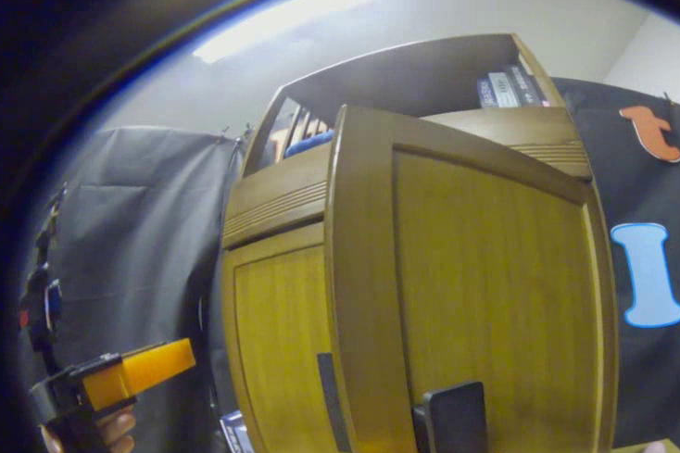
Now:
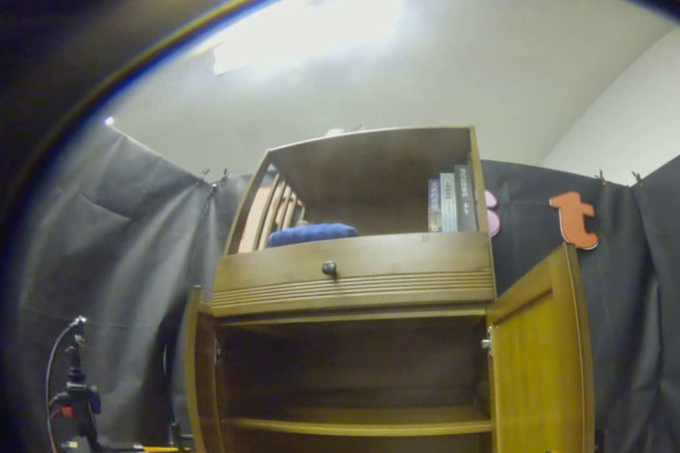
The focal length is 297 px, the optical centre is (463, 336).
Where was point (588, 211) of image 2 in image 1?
[664, 126]
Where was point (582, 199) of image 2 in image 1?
[654, 114]
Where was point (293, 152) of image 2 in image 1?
[310, 82]
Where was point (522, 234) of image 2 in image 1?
[598, 141]
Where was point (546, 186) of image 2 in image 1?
[611, 99]
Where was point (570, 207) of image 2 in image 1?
[643, 120]
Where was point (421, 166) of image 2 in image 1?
[466, 72]
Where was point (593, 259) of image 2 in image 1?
out of view
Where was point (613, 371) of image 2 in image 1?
out of view
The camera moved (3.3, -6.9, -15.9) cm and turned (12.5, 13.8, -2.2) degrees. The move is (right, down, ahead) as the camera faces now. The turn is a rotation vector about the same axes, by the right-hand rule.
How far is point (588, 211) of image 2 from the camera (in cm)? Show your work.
Match in image 1: (664, 126)
Lens distortion: too large to triangulate
Depth: about 109.0 cm
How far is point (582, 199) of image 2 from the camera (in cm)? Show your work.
Match in image 1: (654, 114)
Lens distortion: too large to triangulate
Depth: about 110.1 cm
